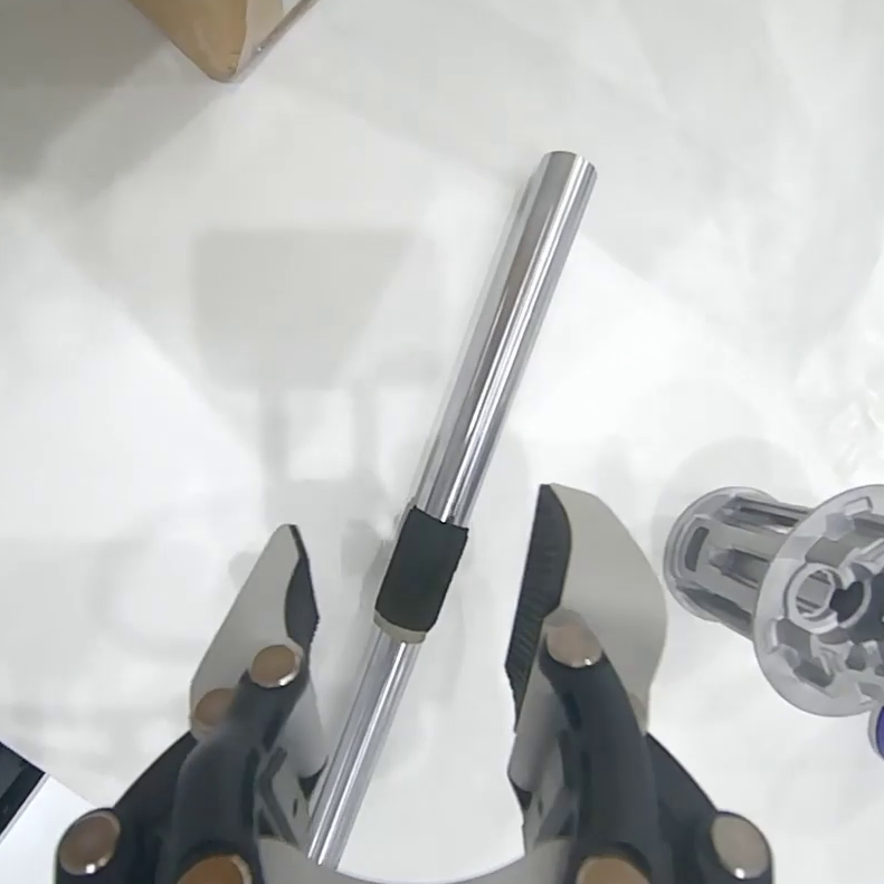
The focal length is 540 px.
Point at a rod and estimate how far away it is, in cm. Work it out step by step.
Position in the image: (498, 363)
Opposite edges: (412, 496), (469, 516)
Size in pixels = √((469 - 412)² + (516 - 496)²) = 60 px
Actual size ≈ 1.8 cm
Depth = focal length · actual size / size in pixels = 540 · 1.8 / 60 = 16.2 cm
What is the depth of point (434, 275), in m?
0.154
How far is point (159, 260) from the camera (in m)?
0.147
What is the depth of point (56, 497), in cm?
15.6
